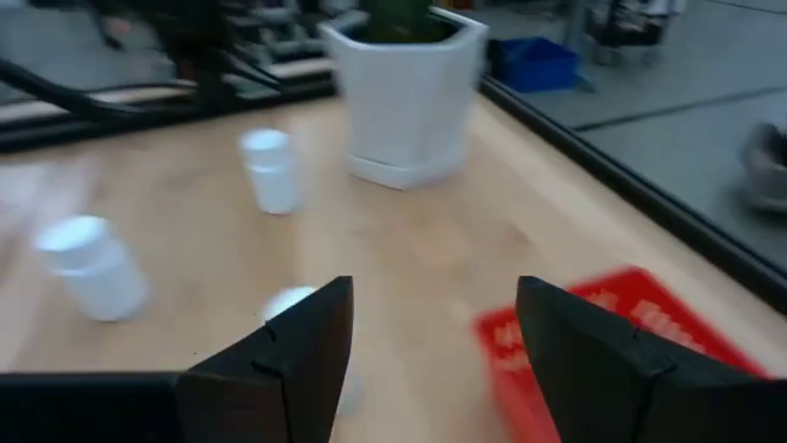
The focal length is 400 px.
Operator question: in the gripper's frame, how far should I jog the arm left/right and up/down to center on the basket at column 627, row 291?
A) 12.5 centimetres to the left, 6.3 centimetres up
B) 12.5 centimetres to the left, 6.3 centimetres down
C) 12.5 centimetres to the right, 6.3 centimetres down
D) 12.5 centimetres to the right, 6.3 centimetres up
C
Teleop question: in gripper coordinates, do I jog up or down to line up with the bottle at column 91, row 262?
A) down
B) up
A
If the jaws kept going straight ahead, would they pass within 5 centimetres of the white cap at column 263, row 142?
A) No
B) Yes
A
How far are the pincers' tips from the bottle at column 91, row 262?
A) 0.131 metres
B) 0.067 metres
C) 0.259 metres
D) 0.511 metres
C
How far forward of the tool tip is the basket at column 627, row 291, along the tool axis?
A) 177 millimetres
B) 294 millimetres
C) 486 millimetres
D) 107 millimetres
D
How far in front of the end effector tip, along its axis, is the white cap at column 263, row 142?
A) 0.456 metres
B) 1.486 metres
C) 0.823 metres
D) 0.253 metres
D
